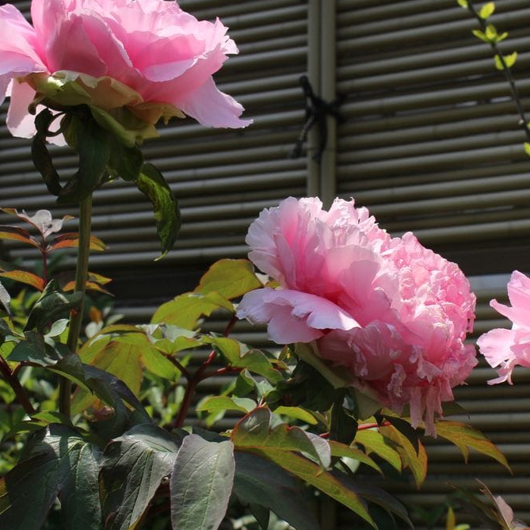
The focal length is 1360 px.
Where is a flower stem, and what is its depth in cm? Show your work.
Location: (81, 291)
Opposite edges: (66, 414), (90, 194)
Apparent size = √((90 - 66)² + (414 - 194)²) = 221 px
Physical size ≈ 12.4 cm
Depth = focal length × physical size / apparent size = 1360 × 12.4 / 221 = 76.3 cm
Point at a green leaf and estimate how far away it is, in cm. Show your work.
Location: (318, 480)
Opposite edges: (265, 448), (375, 524)
Apparent size = √((375 - 265)² + (524 - 448)²) = 134 px
Physical size ≈ 6.9 cm
Depth = focal length × physical size / apparent size = 1360 × 6.9 / 134 = 70.0 cm
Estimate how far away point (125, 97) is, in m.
0.724
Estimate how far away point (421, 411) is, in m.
0.699
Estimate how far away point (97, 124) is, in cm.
73.0
